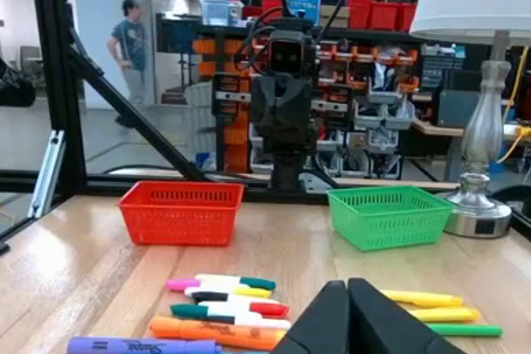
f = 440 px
> Which way should the green marker at [466, 330] slide to reach the farther side edge of the photo, left or right?
Left.
> If the yellow marker at [423, 300] were pushed sideways toward the image's nearest edge, would it go left or right?
Right.
